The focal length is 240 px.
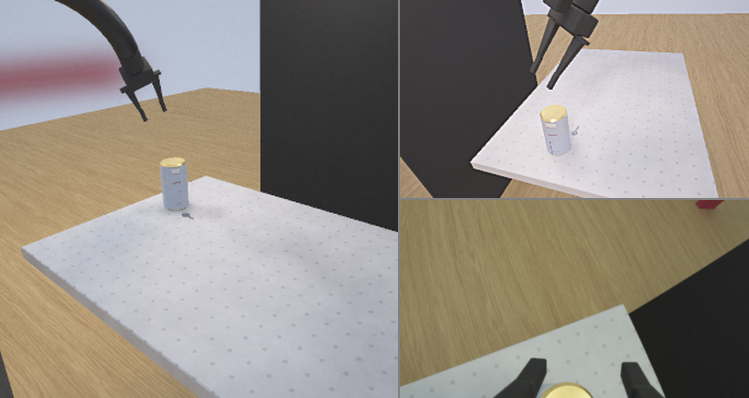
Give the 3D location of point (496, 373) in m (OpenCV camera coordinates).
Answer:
(-0.117, 0.108, 0.323)

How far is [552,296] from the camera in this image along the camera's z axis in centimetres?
112.4

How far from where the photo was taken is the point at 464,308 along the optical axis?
0.965 m

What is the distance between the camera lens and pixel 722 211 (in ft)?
7.248

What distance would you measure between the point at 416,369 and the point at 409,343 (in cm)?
11.8

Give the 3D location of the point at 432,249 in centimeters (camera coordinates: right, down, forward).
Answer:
(-70.3, -24.9, 100.3)

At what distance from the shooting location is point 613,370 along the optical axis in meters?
0.384

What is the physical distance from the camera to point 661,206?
5.678 ft

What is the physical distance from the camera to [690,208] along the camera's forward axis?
1919 millimetres

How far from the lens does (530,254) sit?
116.9 centimetres

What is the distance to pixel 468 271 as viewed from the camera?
3.376 feet

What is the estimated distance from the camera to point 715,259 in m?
1.751

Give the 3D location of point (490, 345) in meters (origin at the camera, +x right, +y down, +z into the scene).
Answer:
(-0.359, 0.194, 0.946)
